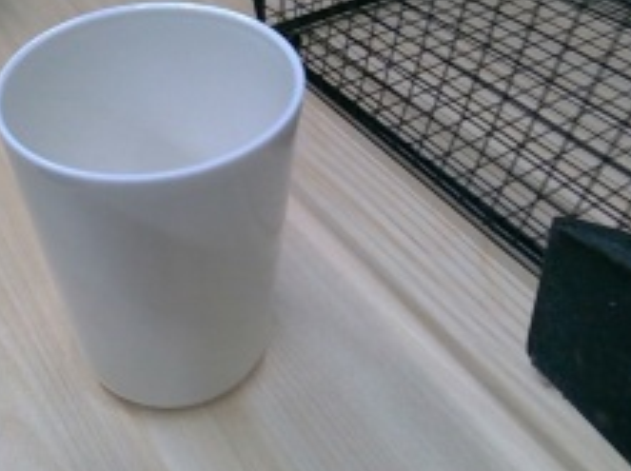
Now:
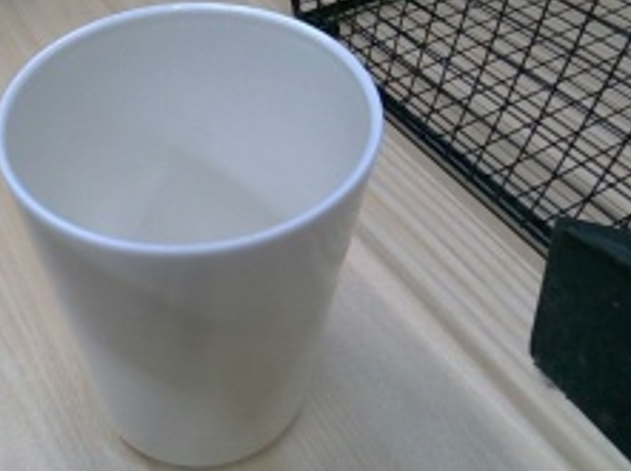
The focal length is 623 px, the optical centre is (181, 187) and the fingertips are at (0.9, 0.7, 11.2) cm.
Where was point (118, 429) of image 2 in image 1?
[100, 378]
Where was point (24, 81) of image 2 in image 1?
[15, 62]
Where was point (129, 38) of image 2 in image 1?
[104, 32]
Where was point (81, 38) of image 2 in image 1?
[64, 31]
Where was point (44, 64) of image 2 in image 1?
[31, 49]
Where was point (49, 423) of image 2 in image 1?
[40, 379]
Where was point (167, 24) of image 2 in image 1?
[134, 18]
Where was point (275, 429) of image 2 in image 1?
[238, 373]
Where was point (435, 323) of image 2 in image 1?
[390, 294]
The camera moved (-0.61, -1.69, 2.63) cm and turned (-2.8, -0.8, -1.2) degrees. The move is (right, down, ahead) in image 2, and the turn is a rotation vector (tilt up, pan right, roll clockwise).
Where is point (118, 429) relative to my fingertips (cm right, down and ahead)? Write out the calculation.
Same point in image 1: (100, 378)
Lens distortion: small
Corrected for the turn = (100, 378) rotated by (2.8, 0.8, 1.2) degrees = (106, 343)
Disparity in y = 343 − 429 = -86 px
Pixels from centre = 343 − 187 = 156 px
Depth = (focal length × move down − pixels from centre × move ahead) ÷ disparity = (623 × (-1.69) − 156 × 2.63) ÷ (-86) = (-1052.87 − 410.28) ÷ (-86) = -1463.15 ÷ (-86) = 17.0 cm
Right of the camera = (x − centre x) × depth ÷ focal length = (118 − 181) × 17.0 ÷ 623 = -1.7 cm
Down from the camera = (y − centre y) × depth ÷ focal length = (429 − 187) × 17.0 ÷ 623 = 6.6 cm
From the fingertips = (right, down, depth) − fingertips = (-1.7, 6.6, 17.0) − (0.9, 0.7, 11.2) = (-2.6, 5.9, 5.8) cm
If I closed now, would that point be between the fingertips? no
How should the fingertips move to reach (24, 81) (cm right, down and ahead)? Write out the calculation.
Same point in image 1: (15, 62)
Lens distortion: small
Corrected for the turn = (15, 62) rotated by (2.8, 0.8, 1.2) degrees = (25, 27)
Disparity in y = 27 − 81 = -54 px
Pixels from centre = 27 − 187 = -160 px
Depth = (focal length × move down − pixels from centre × move ahead) ÷ disparity = (623 × (-1.69) − (-160) × 2.63) ÷ (-54) = (-1052.87 − (-420.8)) ÷ (-54) = -632.07 ÷ (-54) = 11.7 cm
Right of the camera = (x − centre x) × depth ÷ focal length = (24 − 181) × 11.7 ÷ 623 = -2.9 cm
Down from the camera = (y − centre y) × depth ÷ focal length = (81 − 187) × 11.7 ÷ 623 = -2.0 cm
From the fingertips = (right, down, depth) − fingertips = (-2.9, -2.0, 11.7) − (0.9, 0.7, 11.2) = (-3.8, -2.7, 0.5) cm
If I closed now, would that point be between the fingertips? no
